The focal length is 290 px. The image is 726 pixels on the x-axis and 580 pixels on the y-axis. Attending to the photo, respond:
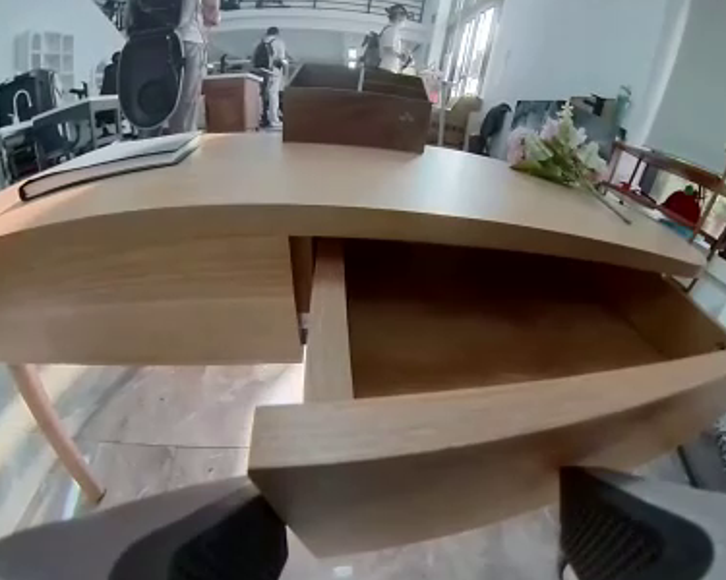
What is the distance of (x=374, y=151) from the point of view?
344 millimetres

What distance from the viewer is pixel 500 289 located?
0.186 meters

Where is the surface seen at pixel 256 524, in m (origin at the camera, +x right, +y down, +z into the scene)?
(-0.027, 0.053, 0.055)

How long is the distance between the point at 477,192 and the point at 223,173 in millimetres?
173

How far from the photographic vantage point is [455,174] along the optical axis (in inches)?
10.03

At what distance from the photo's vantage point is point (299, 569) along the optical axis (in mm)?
299

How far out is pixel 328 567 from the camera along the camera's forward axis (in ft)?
0.993

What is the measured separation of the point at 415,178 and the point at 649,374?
18.9 centimetres

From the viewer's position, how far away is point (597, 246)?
145 millimetres

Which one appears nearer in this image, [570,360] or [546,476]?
[546,476]

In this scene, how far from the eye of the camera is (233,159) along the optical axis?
0.775 ft

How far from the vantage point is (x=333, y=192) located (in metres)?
0.152

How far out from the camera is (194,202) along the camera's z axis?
13.0 cm

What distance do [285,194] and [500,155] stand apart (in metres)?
2.550

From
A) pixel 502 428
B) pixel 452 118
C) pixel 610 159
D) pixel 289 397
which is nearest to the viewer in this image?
pixel 502 428

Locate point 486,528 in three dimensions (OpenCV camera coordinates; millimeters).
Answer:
(179, 372, 335)

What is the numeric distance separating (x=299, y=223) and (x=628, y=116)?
2.035m

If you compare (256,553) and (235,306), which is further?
(235,306)

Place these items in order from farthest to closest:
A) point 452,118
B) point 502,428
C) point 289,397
point 452,118 → point 289,397 → point 502,428

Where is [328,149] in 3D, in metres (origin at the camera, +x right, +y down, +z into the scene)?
(-0.042, -0.156, 0.318)

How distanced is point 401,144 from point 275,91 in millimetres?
4525

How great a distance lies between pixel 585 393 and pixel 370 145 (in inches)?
15.51

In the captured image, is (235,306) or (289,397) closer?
(235,306)
